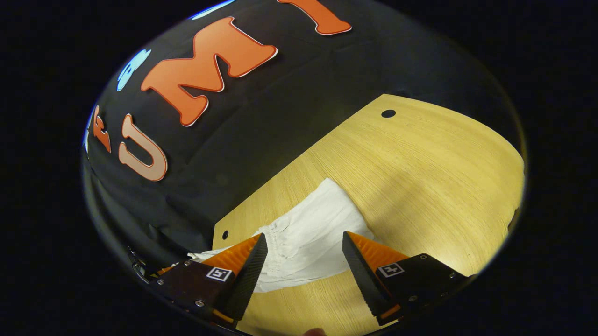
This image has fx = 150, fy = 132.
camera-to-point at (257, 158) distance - 530 mm
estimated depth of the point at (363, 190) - 323 mm
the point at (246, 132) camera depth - 441 mm
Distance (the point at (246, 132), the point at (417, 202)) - 502 mm
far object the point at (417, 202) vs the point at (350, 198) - the point at (350, 198)
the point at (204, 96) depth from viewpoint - 306 mm
